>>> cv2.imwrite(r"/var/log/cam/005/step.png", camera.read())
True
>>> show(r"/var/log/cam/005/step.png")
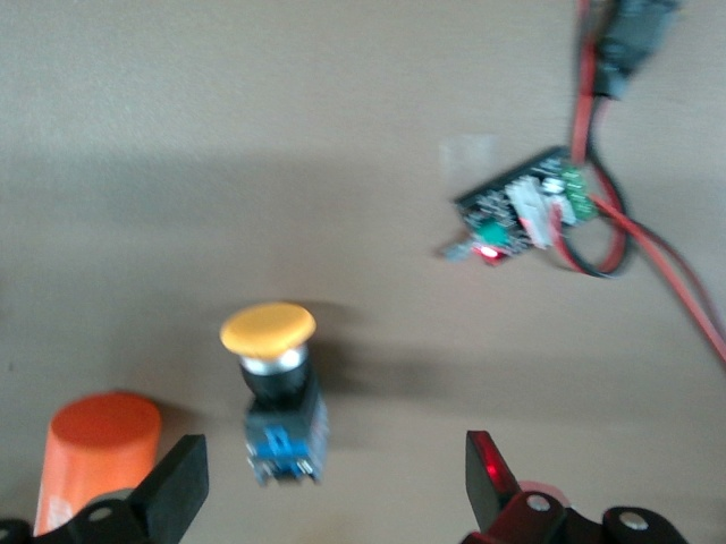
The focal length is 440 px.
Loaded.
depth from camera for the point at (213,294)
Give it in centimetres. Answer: 21.3 centimeters
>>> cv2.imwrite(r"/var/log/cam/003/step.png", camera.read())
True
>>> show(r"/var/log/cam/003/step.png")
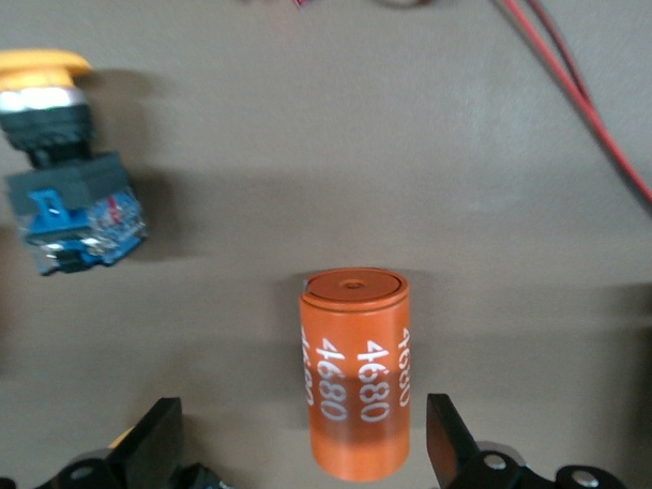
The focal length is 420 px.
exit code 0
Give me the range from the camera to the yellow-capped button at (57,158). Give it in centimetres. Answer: 15.4 centimeters
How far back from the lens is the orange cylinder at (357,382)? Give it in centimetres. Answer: 15.5 centimeters
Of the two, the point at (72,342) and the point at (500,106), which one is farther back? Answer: The point at (72,342)
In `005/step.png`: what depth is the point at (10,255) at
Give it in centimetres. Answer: 21.2 centimeters
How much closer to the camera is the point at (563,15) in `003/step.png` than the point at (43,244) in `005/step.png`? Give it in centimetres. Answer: 4.5 centimeters
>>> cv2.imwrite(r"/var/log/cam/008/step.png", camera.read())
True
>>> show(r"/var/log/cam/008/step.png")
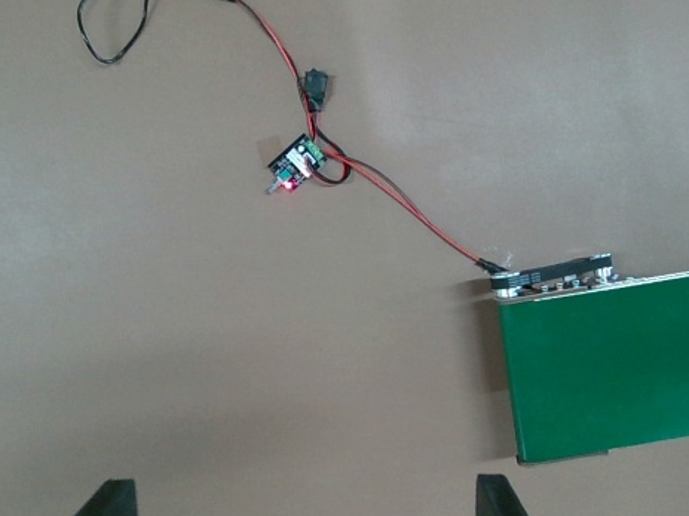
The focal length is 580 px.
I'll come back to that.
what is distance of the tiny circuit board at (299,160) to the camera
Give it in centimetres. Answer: 56.3 centimeters
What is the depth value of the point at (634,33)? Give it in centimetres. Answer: 56.6 centimeters
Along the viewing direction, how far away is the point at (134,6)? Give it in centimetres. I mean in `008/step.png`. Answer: 56.4 centimeters
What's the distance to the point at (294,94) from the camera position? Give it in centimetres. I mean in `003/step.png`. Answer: 17.4 centimeters
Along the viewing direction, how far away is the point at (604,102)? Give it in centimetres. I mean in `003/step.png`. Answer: 17.2 centimeters
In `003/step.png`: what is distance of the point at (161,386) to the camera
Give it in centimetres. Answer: 20.9 centimeters
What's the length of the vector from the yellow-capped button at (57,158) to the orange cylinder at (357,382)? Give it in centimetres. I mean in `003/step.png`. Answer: 13.9 centimeters
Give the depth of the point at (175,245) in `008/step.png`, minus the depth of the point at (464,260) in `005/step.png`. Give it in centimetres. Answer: 37.7 centimeters
